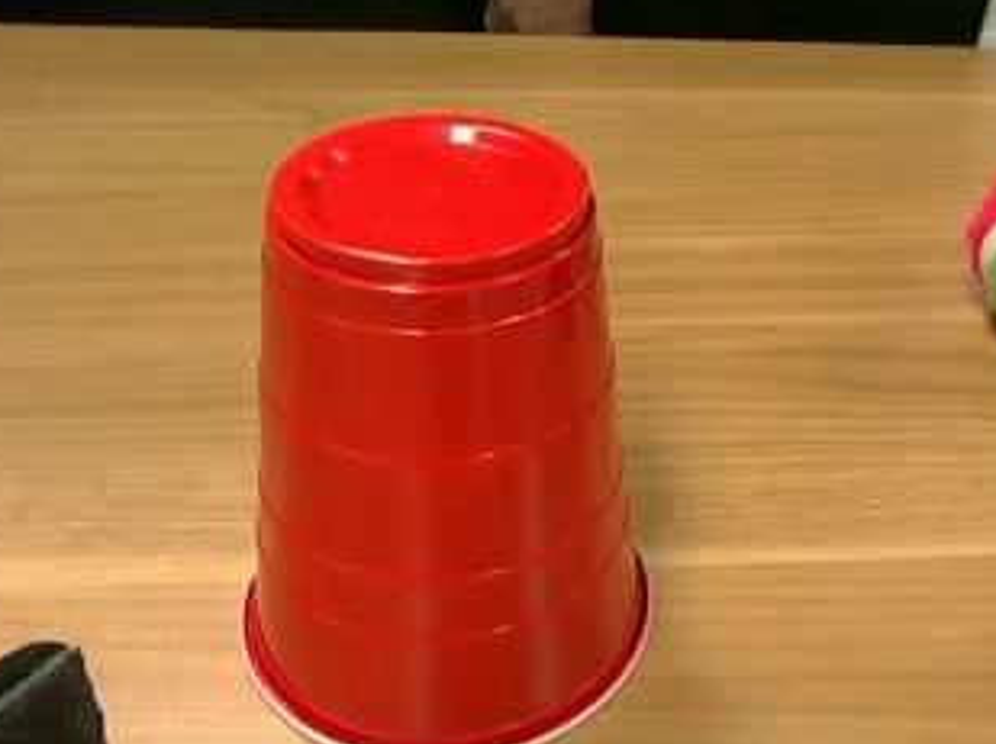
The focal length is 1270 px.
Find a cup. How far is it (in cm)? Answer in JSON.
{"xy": [449, 597], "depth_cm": 24.8}
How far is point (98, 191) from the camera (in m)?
0.451
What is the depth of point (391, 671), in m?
0.257
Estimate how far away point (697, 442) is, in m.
0.358
